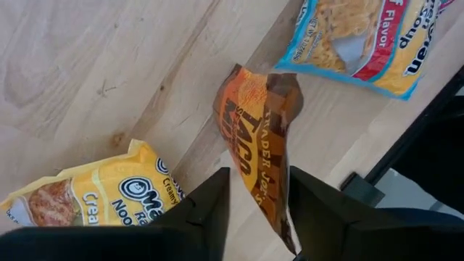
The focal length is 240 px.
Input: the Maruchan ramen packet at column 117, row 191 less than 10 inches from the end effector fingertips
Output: yes
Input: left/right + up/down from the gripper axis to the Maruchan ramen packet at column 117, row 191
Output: left 3.7 inches and down 1.7 inches
